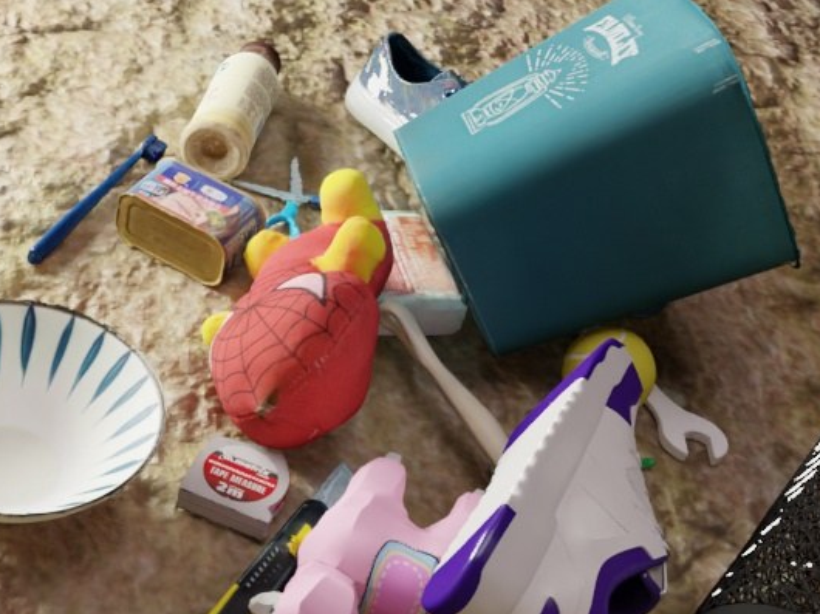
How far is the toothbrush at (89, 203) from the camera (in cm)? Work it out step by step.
Opposite edges: (29, 263), (162, 139)
Physical size across the view ≈ 13.9 cm
Size in the image = √((162 - 29)² + (263 - 139)²) = 182 px
Focal length ≈ 1420 px
Distance = focal length × physical size / size in the image = 1420 × 13.9 / 182 = 108.5 cm
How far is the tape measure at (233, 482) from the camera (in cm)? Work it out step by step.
Opposite edges: (189, 467), (284, 506)
Physical size across the view ≈ 6.4 cm
Size in the image = √((284 - 189)² + (506 - 467)²) = 103 px
Distance = focal length × physical size / size in the image = 1420 × 6.4 / 103 = 88.2 cm
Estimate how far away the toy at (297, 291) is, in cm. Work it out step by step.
Opposite edges: (336, 169), (283, 449)
Physical size across the view ≈ 19.0 cm
Size in the image = √((336 - 283)² + (449 - 169)²) = 285 px
Distance = focal length × physical size / size in the image = 1420 × 19.0 / 285 = 94.7 cm
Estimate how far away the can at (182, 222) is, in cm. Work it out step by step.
Opposite edges: (121, 195), (238, 259)
Physical size across the view ≈ 9.9 cm
Size in the image = √((238 - 121)² + (259 - 195)²) = 133 px
Distance = focal length × physical size / size in the image = 1420 × 9.9 / 133 = 105.7 cm
